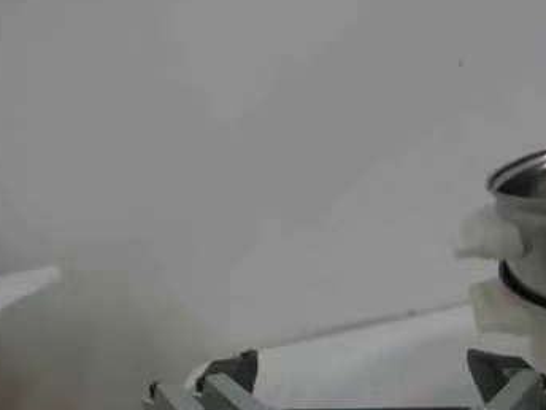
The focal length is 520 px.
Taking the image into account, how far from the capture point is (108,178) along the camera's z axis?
2.516 feet

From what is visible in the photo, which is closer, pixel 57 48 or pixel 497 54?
pixel 497 54

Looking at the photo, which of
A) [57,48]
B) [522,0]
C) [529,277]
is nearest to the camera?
[529,277]

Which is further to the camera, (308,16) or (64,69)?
(64,69)

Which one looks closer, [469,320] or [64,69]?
[469,320]

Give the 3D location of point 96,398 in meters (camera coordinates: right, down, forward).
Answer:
(-0.275, 0.303, 0.837)

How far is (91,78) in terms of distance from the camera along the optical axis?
74.5 cm

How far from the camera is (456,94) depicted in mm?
666

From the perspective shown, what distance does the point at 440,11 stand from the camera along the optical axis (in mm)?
652

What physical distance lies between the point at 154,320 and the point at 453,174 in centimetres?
48.3

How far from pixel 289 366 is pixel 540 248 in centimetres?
44.2

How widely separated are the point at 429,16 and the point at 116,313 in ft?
1.991

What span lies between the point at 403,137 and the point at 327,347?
0.300m

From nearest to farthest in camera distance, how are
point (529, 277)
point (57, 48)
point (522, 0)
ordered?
point (529, 277) < point (522, 0) < point (57, 48)

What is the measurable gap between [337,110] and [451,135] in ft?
0.511

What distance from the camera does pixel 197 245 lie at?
0.763 m

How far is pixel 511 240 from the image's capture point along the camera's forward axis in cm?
32.5

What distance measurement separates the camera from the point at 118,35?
72.9 cm

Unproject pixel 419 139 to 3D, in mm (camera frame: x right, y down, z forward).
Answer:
(197, -88, 684)

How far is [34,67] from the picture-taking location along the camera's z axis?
0.756 meters

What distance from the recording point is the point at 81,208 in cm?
78.1

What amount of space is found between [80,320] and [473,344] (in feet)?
1.884

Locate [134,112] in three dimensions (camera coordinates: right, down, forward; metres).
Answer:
(-0.185, -0.125, 0.744)
